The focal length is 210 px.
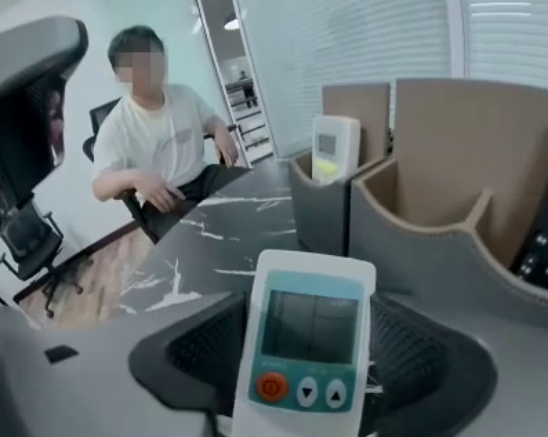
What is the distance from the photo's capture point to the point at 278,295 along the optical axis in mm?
91

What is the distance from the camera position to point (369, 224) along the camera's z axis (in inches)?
5.28

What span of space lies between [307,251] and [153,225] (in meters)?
0.739

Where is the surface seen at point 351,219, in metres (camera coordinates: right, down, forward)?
(0.058, 0.002, 0.150)

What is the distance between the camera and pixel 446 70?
12.77 inches

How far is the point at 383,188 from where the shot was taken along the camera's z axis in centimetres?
14.7

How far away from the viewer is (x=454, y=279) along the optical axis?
0.086 metres

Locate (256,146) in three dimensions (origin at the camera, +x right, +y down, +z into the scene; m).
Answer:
(-0.255, -0.952, 2.686)

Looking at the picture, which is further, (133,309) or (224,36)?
(224,36)

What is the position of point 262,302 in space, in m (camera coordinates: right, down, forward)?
(-0.005, 0.037, 0.091)

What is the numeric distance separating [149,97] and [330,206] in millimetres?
807

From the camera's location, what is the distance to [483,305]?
0.239 feet

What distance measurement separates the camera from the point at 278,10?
65.7cm

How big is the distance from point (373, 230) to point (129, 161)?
0.852 meters

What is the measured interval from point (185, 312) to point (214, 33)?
2.475 meters

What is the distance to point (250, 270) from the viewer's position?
0.241 m

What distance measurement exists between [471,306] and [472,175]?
0.080m

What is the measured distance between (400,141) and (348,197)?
62mm

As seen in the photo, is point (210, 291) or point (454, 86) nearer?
point (454, 86)

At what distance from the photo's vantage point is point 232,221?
336 millimetres

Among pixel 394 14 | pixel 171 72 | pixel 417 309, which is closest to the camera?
pixel 417 309

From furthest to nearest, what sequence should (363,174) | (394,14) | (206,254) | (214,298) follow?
(394,14) > (206,254) > (363,174) > (214,298)

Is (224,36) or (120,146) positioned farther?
(224,36)
